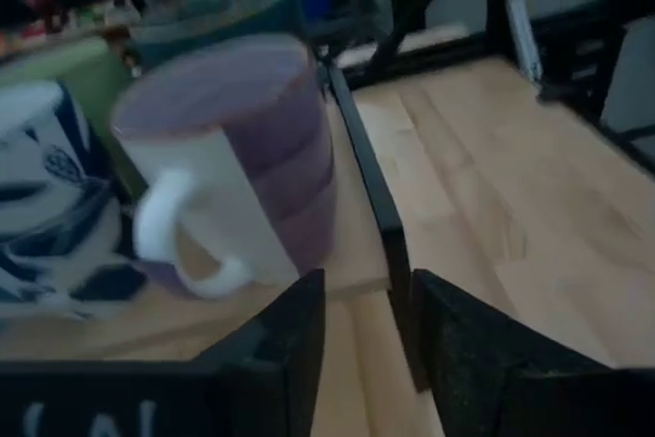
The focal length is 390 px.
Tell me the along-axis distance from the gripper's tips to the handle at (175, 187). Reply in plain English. Along the gripper's pointing direction, the handle at (175, 187) lies ahead of the fingertips by 3.7 cm.
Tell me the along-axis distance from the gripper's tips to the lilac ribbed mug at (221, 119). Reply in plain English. Along the gripper's pointing direction, the lilac ribbed mug at (221, 119) lies ahead of the fingertips by 3.9 cm.
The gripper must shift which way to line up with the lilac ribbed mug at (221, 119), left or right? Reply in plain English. With respect to the fingers, the lilac ribbed mug at (221, 119) is located on the left.
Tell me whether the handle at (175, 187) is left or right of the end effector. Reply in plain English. Relative to my fingers, the handle at (175, 187) is on my left.
